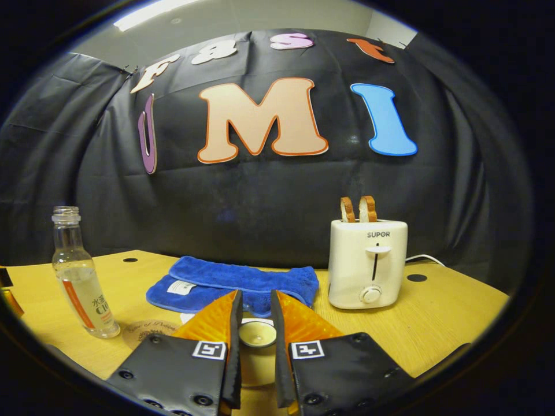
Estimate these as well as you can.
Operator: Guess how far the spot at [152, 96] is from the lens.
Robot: 14.8 inches.
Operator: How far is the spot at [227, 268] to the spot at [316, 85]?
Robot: 25.4 inches.
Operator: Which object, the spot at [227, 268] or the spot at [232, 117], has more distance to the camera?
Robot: The spot at [232, 117].
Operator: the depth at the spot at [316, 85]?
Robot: 17.7 inches.
